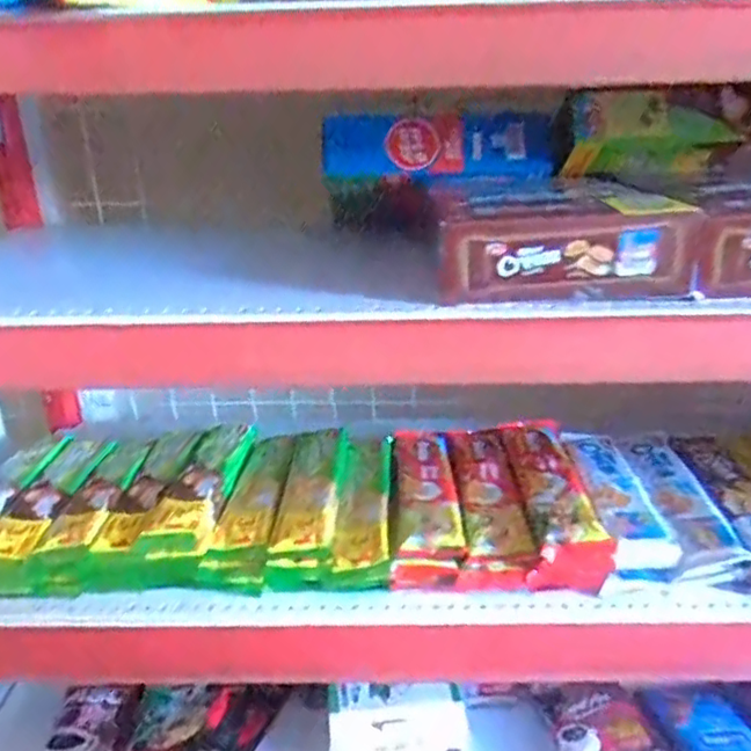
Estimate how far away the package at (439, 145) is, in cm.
61.0
